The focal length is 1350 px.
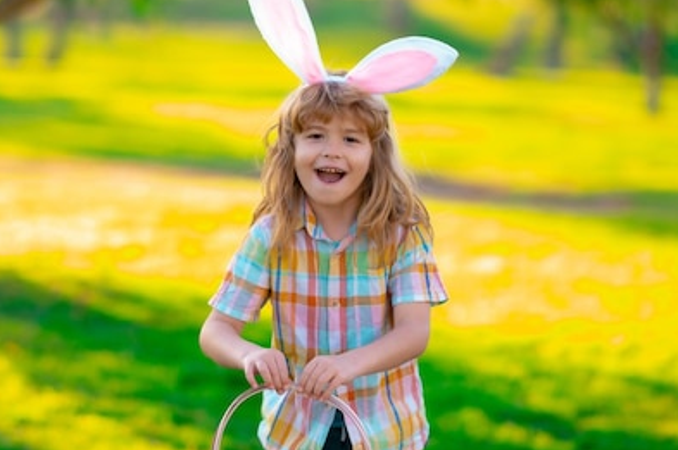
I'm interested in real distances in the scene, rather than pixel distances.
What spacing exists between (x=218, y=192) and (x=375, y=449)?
1090cm

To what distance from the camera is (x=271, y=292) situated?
3.10 meters

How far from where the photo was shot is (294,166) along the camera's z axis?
10.2ft

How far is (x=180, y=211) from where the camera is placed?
12230mm

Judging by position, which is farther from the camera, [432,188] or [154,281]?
[432,188]

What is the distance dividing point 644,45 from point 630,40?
5005 mm

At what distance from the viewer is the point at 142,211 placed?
12330 mm

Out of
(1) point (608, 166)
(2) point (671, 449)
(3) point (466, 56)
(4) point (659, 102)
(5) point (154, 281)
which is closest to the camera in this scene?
(2) point (671, 449)

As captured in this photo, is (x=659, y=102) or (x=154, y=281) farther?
(x=659, y=102)

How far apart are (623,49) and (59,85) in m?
20.9

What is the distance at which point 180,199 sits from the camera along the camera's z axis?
13.1 metres

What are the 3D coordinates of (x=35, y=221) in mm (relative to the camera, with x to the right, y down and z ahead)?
(-2647, -31, 11711)

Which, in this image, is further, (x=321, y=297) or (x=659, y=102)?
(x=659, y=102)

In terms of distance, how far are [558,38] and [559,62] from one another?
1543 mm

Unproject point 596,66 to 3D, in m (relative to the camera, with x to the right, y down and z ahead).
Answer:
(8.41, -5.20, 44.87)

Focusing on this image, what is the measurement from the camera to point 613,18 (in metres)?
13.9

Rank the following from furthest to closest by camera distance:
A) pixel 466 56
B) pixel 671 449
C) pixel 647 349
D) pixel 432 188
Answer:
pixel 466 56 > pixel 432 188 > pixel 647 349 > pixel 671 449

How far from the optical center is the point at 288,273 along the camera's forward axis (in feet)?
9.99

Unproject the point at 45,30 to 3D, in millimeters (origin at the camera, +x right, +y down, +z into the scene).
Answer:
(-10115, -6730, 46401)

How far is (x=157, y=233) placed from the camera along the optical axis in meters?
11.1

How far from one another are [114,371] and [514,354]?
7.08 feet

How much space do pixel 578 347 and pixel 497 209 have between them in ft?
18.0

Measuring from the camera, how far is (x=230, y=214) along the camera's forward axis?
39.4 ft
